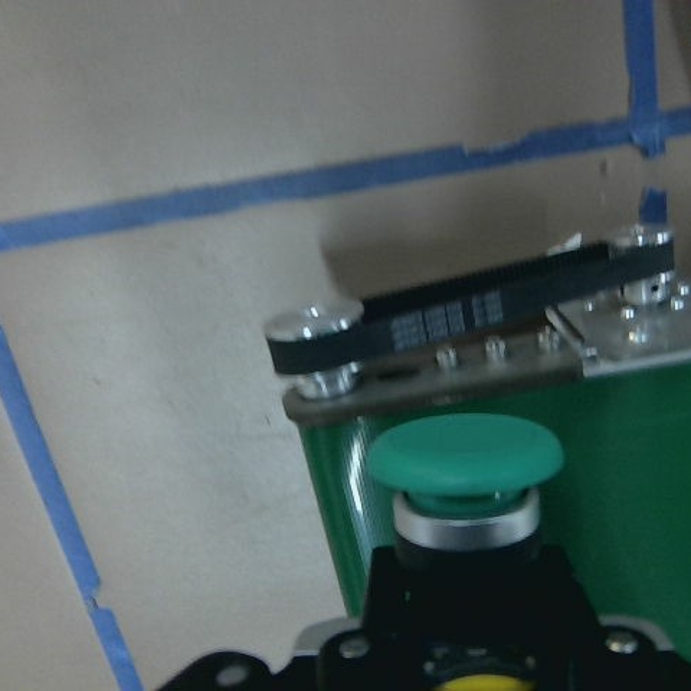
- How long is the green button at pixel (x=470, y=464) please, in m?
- 0.042 metres
